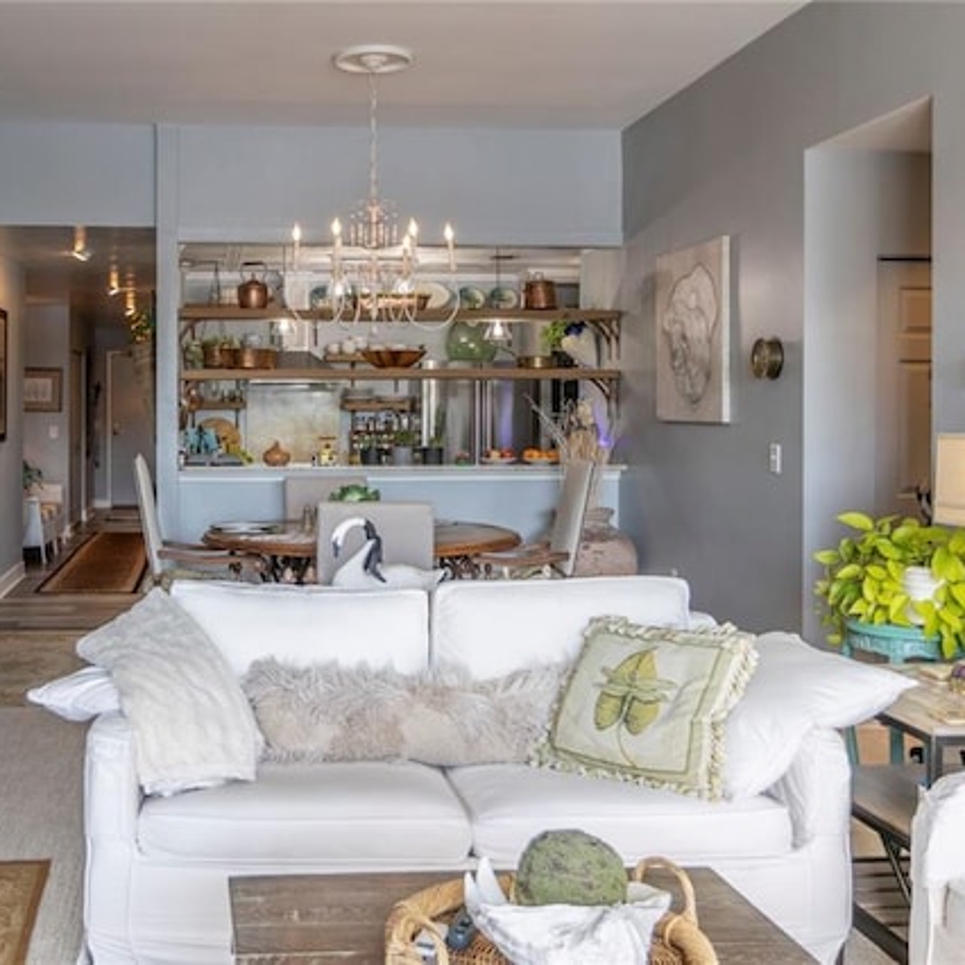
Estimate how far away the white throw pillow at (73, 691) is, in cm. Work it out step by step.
Opposite edges: (30, 703), (106, 672)
Real size ≈ 18.9 cm
Apparent size = √((106 - 30)² + (703 - 672)²) = 82 px
Focal length ≈ 1180 px
Depth = focal length · real size / apparent size = 1180 · 18.9 / 82 = 272.0 cm
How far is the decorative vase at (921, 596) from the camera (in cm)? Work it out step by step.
Opposite edges: (924, 566), (915, 625)
Real size ≈ 16.4 cm
Apparent size = √((924 - 915)² + (625 - 566)²) = 60 px
Depth = focal length · real size / apparent size = 1180 · 16.4 / 60 = 322.5 cm
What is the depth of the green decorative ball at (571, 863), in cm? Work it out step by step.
Opposite edges: (513, 875), (627, 875)
Real size ≈ 15.7 cm
Apparent size = 627 - 513 = 114 px
Depth = focal length · real size / apparent size = 1180 · 15.7 / 114 = 162.5 cm
